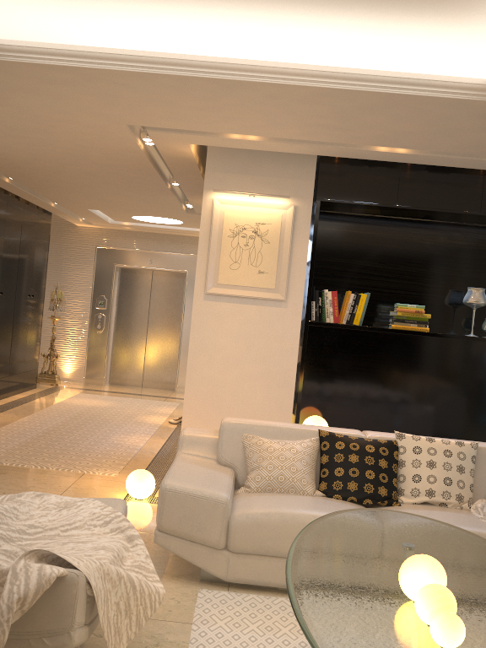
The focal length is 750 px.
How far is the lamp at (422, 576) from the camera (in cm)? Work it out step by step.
Edge pixels: (399, 583), (442, 565)
True size ≈ 14.4 cm
Size in pixels = √((442 − 399)² + (583 − 565)²) = 47 px
Depth = focal length × true size ÷ size in pixels = 750 × 14.4 ÷ 47 = 229.8 cm
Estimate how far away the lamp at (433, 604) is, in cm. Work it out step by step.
Edge pixels: (415, 611), (454, 595)
True size ≈ 11.7 cm
Size in pixels = √((454 − 415)² + (611 − 595)²) = 42 px
Depth = focal length × true size ÷ size in pixels = 750 × 11.7 ÷ 42 = 208.9 cm
